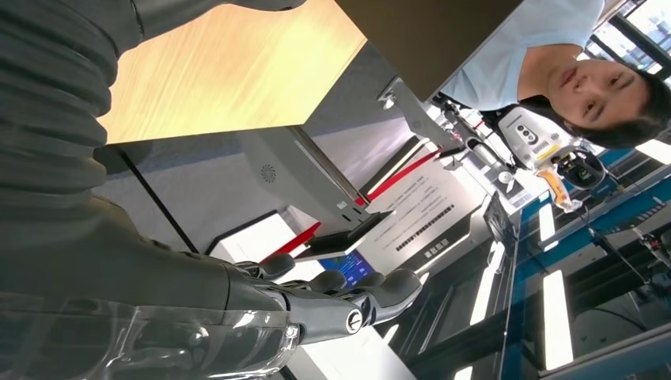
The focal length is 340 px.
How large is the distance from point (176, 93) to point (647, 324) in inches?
127.03

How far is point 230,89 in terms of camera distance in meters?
0.508

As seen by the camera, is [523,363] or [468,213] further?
[468,213]

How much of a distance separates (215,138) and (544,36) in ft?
5.461

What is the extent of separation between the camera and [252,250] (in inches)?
131.75

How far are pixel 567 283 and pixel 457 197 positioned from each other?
252.3 cm

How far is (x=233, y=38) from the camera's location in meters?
0.432

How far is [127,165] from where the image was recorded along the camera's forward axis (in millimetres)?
1580

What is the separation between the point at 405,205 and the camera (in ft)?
18.529

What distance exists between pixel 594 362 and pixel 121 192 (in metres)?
2.899

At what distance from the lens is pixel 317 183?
1620mm

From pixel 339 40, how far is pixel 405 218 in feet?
17.117

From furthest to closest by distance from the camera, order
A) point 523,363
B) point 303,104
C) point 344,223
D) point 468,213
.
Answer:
point 468,213 → point 523,363 → point 344,223 → point 303,104

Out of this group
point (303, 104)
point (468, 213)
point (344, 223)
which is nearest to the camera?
point (303, 104)

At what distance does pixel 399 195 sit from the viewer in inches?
223.16

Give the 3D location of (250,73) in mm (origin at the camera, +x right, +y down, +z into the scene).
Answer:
(-127, -182, 511)

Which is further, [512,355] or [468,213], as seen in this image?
[468,213]

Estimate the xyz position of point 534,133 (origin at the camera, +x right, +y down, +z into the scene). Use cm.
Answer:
(104.1, -31.7, 176.4)

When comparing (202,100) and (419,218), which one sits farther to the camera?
(419,218)

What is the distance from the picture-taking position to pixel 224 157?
2.167 m

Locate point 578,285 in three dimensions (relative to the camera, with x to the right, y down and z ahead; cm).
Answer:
(209.5, 78.4, 289.5)

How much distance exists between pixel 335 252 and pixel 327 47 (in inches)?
38.20

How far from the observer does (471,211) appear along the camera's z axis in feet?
17.565
